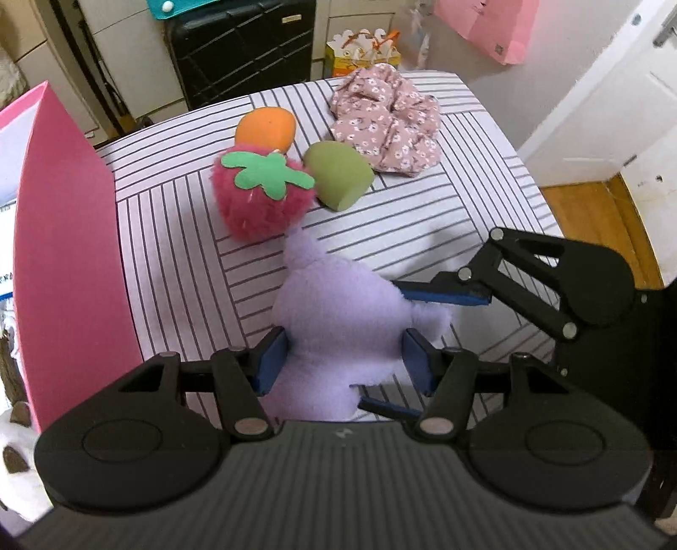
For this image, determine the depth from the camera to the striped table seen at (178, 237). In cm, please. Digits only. 19.4
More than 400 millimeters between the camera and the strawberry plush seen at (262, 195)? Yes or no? No.
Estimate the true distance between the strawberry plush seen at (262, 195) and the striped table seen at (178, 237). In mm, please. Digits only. 73
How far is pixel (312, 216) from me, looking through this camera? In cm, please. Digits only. 21.2
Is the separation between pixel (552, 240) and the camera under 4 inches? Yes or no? No.
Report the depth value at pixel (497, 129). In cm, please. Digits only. 27.3
